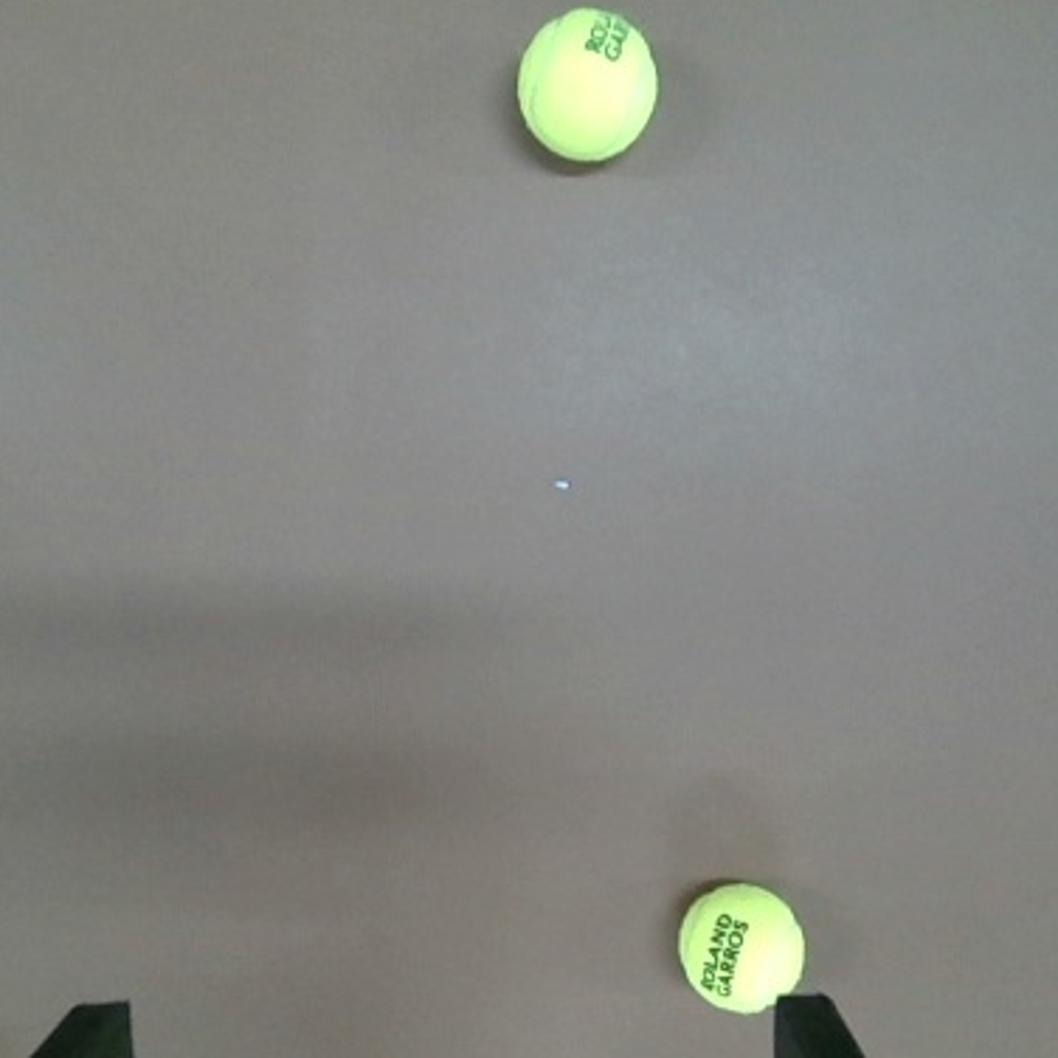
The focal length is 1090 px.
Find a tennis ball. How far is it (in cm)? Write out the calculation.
Location: (586, 66)
Edge pixels: (519, 85), (657, 85)
Size in the image = 657 − 519 = 138 px
Physical size ≈ 6.7 cm
Depth = focal length × physical size ÷ size in the image = 1090 × 6.7 ÷ 138 = 52.9 cm
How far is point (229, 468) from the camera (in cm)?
59.8
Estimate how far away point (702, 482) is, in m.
0.60
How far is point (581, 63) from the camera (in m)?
0.51
